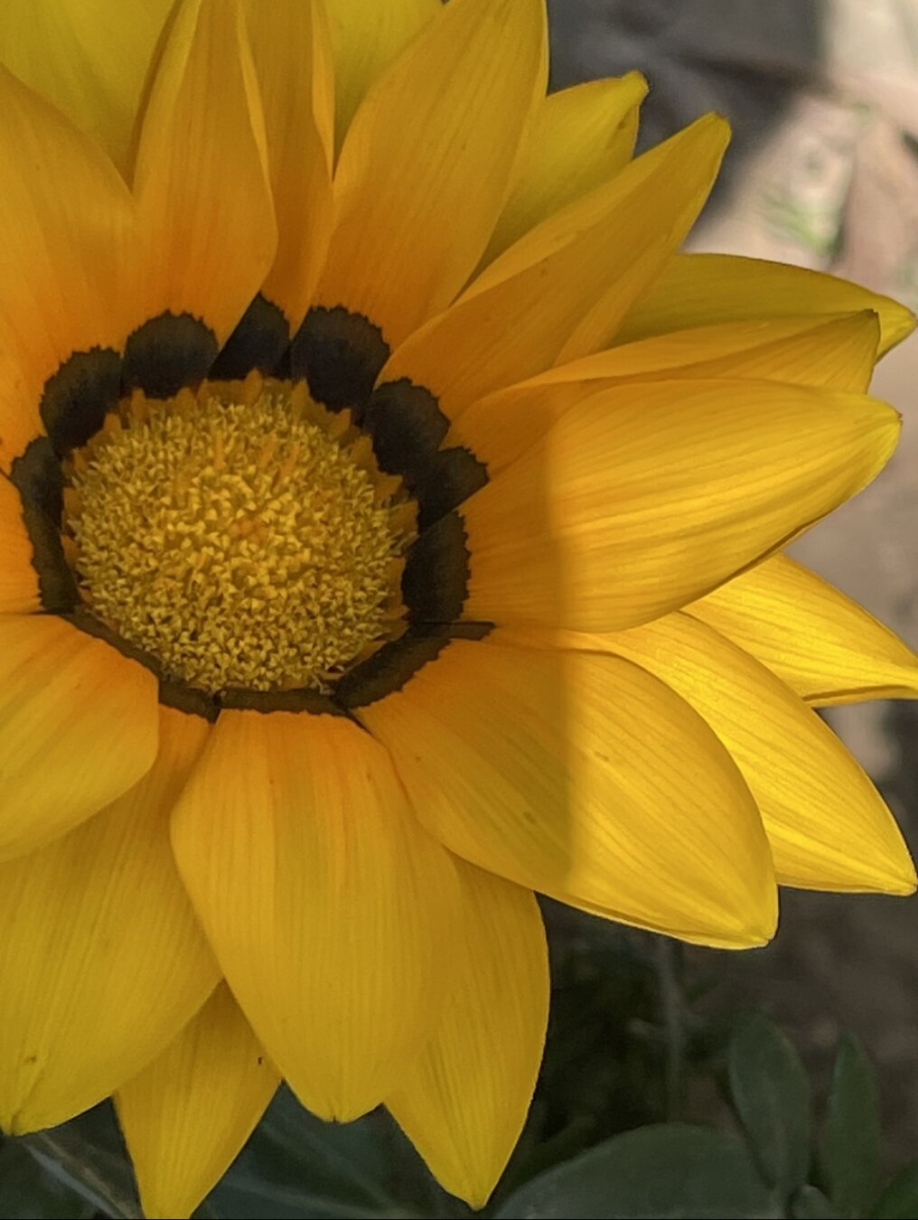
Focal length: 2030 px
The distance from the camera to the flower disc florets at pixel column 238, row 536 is 146 millimetres.
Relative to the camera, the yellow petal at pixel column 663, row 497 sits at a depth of 127 millimetres.
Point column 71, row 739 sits 122 millimetres from the camera.
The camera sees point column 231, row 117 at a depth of 127 millimetres.
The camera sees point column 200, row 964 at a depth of 124 millimetres.
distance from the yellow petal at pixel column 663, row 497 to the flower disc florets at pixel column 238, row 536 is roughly 34 millimetres
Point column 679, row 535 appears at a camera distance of 126 millimetres.
